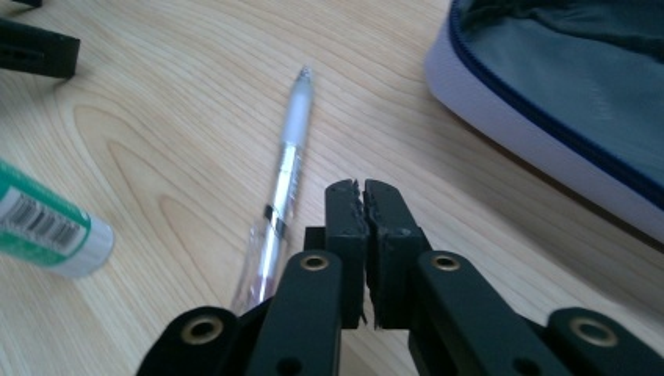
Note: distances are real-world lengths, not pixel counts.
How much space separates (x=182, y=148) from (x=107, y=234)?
51 mm

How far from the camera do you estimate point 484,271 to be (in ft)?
0.410

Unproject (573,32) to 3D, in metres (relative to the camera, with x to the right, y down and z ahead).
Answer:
(0.120, -0.077, 0.168)

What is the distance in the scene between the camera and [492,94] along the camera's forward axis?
115 millimetres

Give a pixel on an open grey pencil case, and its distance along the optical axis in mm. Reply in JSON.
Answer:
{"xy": [564, 94], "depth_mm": 149}

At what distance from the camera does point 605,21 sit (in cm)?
16.6

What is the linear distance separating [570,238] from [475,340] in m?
0.105

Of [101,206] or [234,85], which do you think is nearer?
[101,206]

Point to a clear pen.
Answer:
(285, 171)

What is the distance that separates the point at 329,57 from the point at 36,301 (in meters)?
0.175

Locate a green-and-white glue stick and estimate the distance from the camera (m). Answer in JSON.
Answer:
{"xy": [47, 227], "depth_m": 0.115}

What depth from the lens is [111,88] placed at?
0.634ft

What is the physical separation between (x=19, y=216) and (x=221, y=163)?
0.074m

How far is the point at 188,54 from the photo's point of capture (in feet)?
0.664

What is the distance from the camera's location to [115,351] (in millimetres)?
123

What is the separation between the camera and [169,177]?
0.159 metres

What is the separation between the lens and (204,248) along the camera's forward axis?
13.9 cm

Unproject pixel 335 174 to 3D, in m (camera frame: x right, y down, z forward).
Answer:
(0.002, -0.006, 0.152)

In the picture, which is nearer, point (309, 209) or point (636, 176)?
point (636, 176)

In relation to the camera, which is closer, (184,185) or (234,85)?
(184,185)
